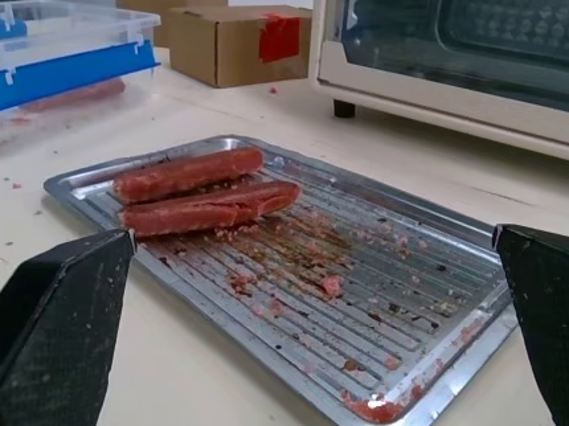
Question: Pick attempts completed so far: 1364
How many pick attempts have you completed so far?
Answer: I have completed 1364 pick attempts so far.

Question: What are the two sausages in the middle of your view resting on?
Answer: They are resting on the ridged metal tray.

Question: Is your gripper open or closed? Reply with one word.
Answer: Open

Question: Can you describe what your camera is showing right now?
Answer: I see a metal tray with sausages and food crumbs on a light-coloured table, with a toaster oven, a cardboard box and a clear plastic container behind it, and my dark gripper fingers at the edges.

Question: Assess if the spot at pixel (45, 181) is at a larger distance from the camera than the tray near (430, 360). Return a boolean.
Answer: True

Question: Estimate the camera's range to the spot at pixel (377, 241). (Unit: cm) Just the number.
Answer: 26.9

